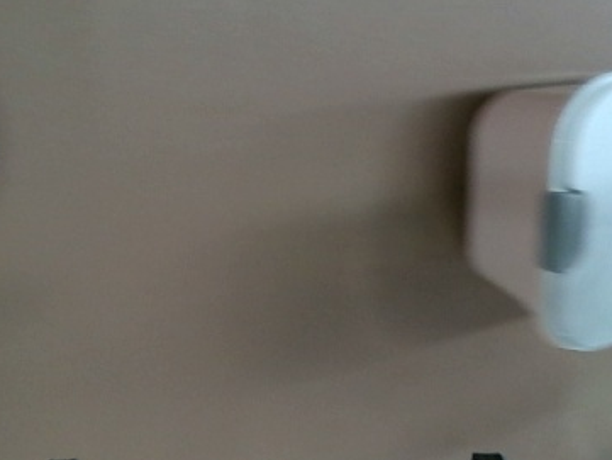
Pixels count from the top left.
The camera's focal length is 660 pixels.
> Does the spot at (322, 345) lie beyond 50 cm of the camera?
yes
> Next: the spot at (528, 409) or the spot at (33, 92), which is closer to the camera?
the spot at (33, 92)
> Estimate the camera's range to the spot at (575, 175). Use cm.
50.1 cm
